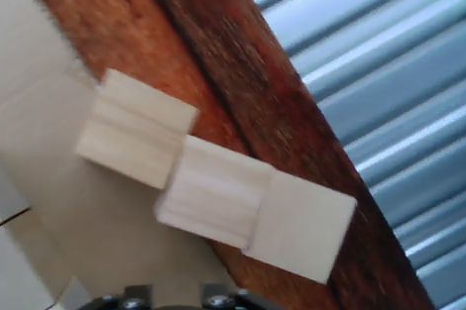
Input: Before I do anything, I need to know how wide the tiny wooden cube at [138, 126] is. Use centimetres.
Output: 6 cm
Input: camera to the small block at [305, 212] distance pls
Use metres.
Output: 0.29 m
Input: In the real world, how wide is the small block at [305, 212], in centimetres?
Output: 6 cm
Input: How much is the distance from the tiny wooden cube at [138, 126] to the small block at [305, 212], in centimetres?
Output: 12 cm
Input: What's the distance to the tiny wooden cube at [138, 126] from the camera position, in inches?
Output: 11 in
